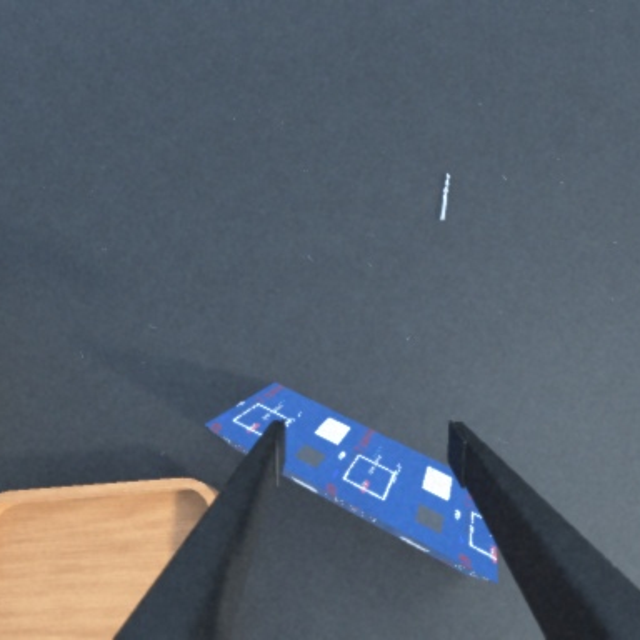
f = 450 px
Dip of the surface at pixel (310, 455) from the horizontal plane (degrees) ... 52
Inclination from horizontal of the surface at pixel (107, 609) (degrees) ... 0
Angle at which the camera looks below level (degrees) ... 63
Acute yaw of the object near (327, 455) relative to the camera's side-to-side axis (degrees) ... 28
